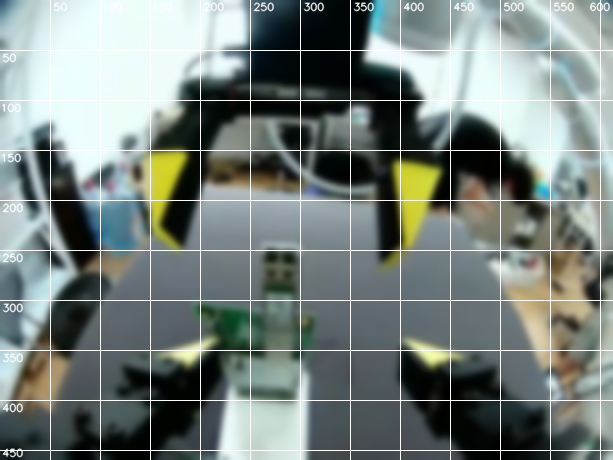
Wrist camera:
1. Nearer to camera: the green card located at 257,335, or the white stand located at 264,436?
That would be the green card.
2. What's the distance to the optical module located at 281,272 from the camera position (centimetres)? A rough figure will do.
Estimated at 11 cm.
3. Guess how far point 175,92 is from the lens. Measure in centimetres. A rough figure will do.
About 240 cm from the camera.
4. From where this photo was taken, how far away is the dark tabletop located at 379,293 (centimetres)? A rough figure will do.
It's roughly 34 cm from the lens.
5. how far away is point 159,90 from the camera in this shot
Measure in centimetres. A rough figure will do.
Around 211 cm.
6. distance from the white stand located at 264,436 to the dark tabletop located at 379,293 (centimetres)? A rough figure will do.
Looks like 25 cm.
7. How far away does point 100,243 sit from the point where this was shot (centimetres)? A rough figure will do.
Approximately 133 cm.
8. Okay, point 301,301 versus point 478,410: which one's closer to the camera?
Looks like point 478,410.
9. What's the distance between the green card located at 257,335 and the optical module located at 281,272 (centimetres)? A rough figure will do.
The distance is about 5 cm.
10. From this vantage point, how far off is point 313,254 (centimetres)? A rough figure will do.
40 cm or so.
